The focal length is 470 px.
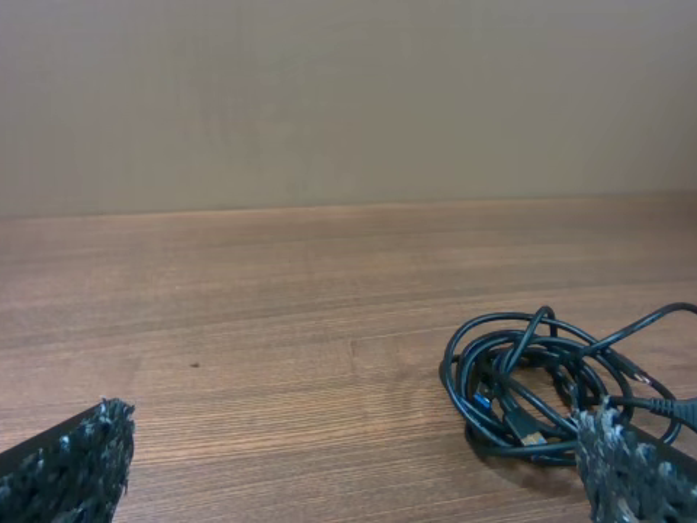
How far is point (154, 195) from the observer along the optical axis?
59.8 centimetres

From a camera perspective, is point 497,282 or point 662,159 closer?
point 497,282

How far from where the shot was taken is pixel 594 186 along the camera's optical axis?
68.7cm

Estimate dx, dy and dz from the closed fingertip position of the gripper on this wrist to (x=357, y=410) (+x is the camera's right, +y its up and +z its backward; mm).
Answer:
(5, -69, -231)

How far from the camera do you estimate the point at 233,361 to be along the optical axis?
36.7cm

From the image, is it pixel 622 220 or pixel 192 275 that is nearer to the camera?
pixel 192 275

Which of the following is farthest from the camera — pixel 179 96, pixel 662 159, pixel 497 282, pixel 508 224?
pixel 662 159

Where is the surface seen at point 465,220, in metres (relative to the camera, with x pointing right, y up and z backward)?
(0.151, 0.053, -0.602)

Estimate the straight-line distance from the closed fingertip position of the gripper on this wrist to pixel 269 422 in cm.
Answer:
23.9

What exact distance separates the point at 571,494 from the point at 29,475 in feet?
0.952

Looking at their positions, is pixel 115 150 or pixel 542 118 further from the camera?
pixel 542 118

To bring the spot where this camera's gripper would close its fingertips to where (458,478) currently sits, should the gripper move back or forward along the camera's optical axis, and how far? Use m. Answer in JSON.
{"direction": "forward", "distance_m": 0.185}

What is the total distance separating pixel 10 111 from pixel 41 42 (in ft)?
0.281

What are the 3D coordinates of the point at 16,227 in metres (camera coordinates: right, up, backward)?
(-0.389, 0.040, -0.560)

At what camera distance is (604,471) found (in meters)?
0.086

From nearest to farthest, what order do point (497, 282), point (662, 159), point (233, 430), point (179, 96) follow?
point (233, 430) < point (497, 282) < point (179, 96) < point (662, 159)

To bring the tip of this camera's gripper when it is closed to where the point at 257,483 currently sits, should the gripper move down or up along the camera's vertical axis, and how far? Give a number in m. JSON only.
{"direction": "down", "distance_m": 0.096}

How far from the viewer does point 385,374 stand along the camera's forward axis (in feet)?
1.173

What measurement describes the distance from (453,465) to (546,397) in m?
0.097

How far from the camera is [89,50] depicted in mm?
509

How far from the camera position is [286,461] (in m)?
0.289

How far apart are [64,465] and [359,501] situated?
224mm

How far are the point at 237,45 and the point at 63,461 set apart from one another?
0.534 meters

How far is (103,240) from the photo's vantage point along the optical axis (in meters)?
0.536

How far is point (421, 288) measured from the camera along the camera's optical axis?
463 millimetres

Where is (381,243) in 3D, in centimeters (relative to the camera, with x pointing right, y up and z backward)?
(3.8, 2.1, -54.1)

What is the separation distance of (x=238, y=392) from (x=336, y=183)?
354mm
